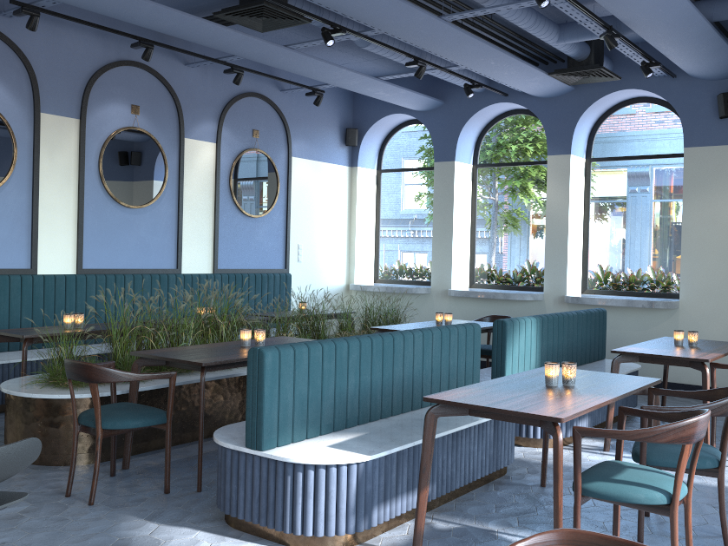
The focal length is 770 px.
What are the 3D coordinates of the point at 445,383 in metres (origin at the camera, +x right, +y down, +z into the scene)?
(0.54, 0.73, 5.10)

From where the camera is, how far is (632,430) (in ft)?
10.4

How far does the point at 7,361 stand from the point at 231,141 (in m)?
3.84

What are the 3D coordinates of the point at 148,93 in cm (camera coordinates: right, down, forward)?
(-231, -193, 826)

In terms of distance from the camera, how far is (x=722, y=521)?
12.4 ft

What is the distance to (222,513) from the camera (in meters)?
4.19

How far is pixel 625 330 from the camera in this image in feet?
28.7

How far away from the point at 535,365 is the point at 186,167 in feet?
15.2

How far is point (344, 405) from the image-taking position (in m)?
4.24

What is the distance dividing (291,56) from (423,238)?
389cm

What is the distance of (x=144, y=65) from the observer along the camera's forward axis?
8175 mm

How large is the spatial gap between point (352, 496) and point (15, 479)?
2.31m

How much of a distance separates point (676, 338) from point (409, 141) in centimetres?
583

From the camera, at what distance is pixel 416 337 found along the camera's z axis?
15.8 feet

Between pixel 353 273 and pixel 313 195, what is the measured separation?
4.42ft

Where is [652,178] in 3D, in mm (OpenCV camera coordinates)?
(3411, -1120, 9048)

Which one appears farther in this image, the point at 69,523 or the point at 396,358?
the point at 396,358

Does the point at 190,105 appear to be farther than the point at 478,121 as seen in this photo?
No

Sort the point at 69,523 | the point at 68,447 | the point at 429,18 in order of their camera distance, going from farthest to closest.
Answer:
the point at 429,18 → the point at 68,447 → the point at 69,523

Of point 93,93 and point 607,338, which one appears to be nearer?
point 93,93

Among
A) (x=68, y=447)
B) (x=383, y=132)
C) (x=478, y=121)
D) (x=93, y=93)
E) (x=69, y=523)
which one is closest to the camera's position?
(x=69, y=523)

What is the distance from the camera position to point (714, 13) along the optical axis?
22.0 ft

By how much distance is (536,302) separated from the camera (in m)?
9.41
